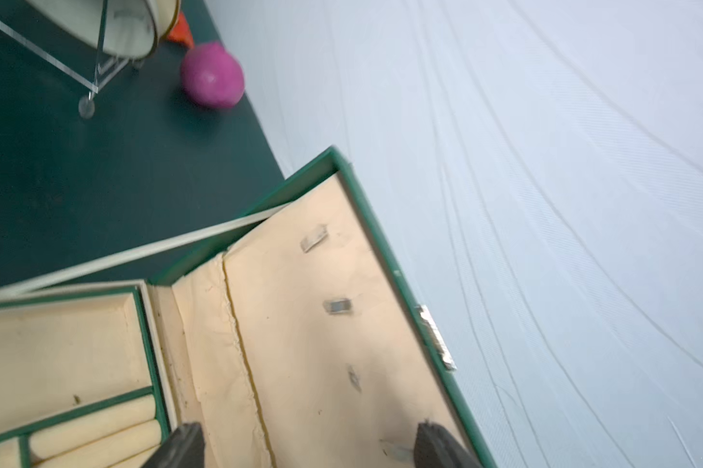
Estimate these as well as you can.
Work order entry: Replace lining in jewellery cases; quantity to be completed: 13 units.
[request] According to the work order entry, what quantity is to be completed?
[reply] 13 units
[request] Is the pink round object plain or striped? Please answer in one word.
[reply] Plain
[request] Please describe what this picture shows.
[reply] An open green case with a cream-lined interior and padded rolls rests on a dark green surface, with a bright pink round object behind it and a pale, creased backdrop to the right.
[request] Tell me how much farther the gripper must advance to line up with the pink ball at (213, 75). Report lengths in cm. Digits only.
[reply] 41.4
